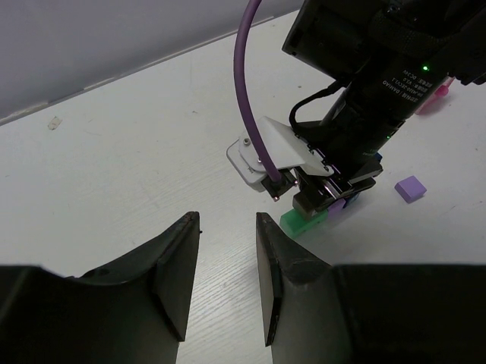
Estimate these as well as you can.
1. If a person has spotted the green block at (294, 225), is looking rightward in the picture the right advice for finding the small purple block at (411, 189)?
yes
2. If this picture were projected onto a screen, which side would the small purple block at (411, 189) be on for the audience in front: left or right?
right
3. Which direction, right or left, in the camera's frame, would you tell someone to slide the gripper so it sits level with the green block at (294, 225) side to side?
right
